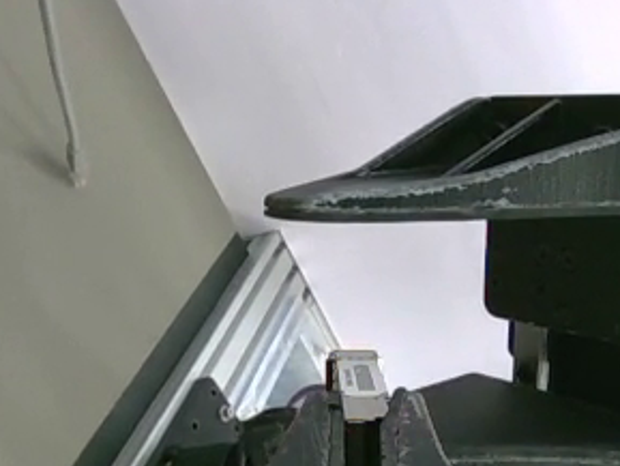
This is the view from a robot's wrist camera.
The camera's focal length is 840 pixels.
**Question:** What's the depth to the surface at x=567, y=303?
**Answer:** 213 millimetres

**Question:** In the actual world, the surface at x=610, y=245 is how far from the surface at x=249, y=248?
**Answer:** 647 millimetres

**Question:** Pick the farther one: the surface at x=93, y=168 or the surface at x=610, y=245.
**Answer:** the surface at x=93, y=168

**Question:** Please tell me the depth of the surface at x=378, y=168 as seen from the camera.
**Answer:** 192 millimetres

